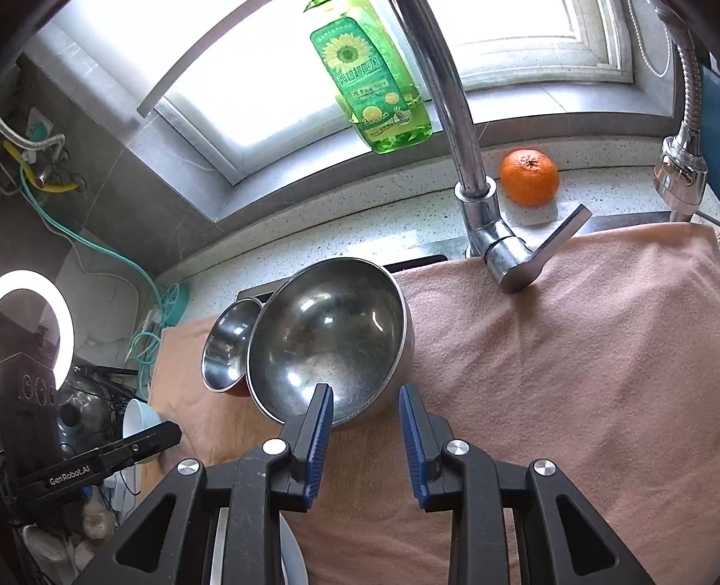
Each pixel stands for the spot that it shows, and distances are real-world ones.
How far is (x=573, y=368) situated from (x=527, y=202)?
196 mm

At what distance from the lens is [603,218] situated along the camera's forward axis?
0.237m

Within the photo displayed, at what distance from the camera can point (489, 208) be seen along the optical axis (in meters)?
0.215

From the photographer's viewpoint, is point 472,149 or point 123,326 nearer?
point 472,149

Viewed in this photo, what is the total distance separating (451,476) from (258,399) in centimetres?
17.7

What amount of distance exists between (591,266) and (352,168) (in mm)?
312

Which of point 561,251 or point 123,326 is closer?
point 561,251

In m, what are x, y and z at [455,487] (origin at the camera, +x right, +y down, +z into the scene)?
(0.025, 0.050, 0.061)

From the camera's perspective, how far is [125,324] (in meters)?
0.559

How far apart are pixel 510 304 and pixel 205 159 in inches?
22.35

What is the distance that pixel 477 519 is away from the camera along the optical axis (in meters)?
0.045

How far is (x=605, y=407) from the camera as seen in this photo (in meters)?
0.141

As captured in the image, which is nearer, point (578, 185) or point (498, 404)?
point (498, 404)

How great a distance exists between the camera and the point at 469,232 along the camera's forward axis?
0.816 ft

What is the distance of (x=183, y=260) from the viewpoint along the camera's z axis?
58.8 centimetres

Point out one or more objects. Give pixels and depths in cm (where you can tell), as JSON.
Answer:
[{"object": "light blue bowl", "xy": [138, 418]}, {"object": "chrome faucet", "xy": [463, 146], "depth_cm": 17.3}, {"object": "large steel bowl", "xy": [330, 338], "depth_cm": 24.7}, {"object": "green soap bottle", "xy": [368, 79], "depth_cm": 24.0}, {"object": "towel", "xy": [575, 366], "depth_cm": 16.8}, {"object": "ring light", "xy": [30, 319]}]

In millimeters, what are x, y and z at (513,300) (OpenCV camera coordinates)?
(128, 5, 221)

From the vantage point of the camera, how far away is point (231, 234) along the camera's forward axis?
19.84 inches
